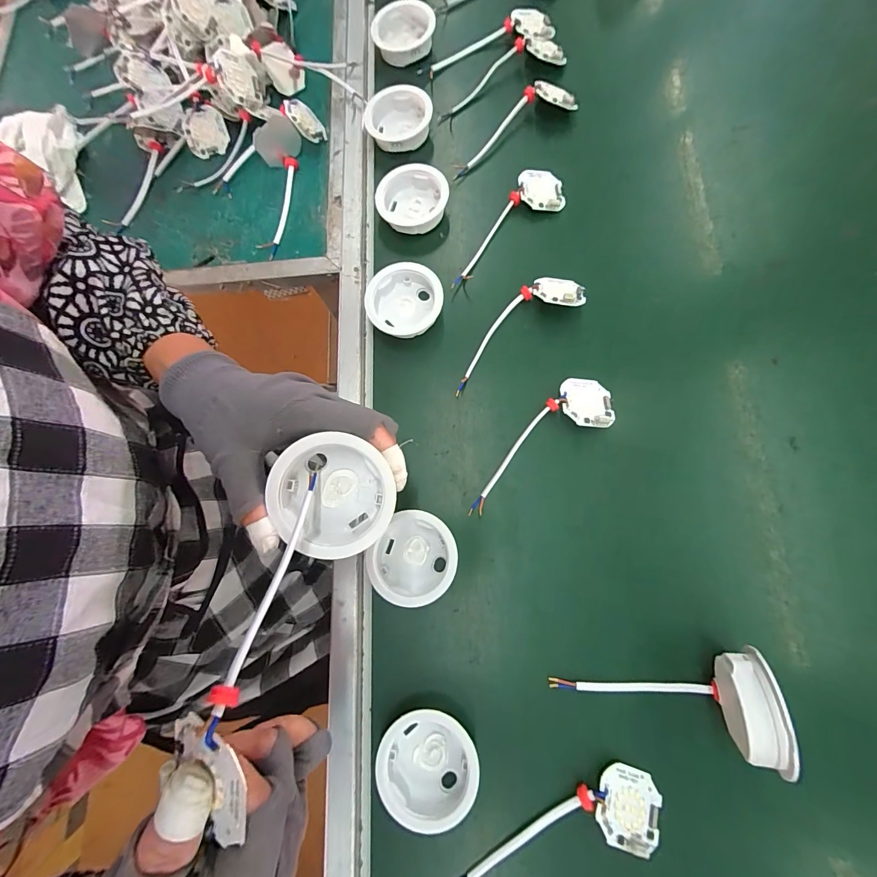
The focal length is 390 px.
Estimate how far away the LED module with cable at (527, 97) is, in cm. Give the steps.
Endpoints: (456, 176), (578, 105)
True size ≈ 15.1 cm
Size in pixels = √((578 - 456)² + (176 - 105)²) = 141 px
Depth = focal length × true size / size in pixels = 390 × 15.1 / 141 = 41.8 cm
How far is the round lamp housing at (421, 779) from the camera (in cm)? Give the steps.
Endpoints: (425, 708), (425, 835)
True size ≈ 9.4 cm
Size in pixels = 835 - 708 = 127 px
Depth = focal length × true size / size in pixels = 390 × 9.4 / 127 = 28.9 cm
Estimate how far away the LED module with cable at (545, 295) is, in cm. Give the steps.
Endpoints: (455, 392), (585, 297)
True size ≈ 14.9 cm
Size in pixels = √((585 - 455)² + (392 - 297)²) = 161 px
Depth = focal length × true size / size in pixels = 390 × 14.9 / 161 = 36.1 cm
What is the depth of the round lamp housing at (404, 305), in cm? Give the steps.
Endpoints: (364, 300), (443, 300)
True size ≈ 7.6 cm
Size in pixels = 443 - 364 = 79 px
Depth = focal length × true size / size in pixels = 390 × 7.6 / 79 = 37.5 cm
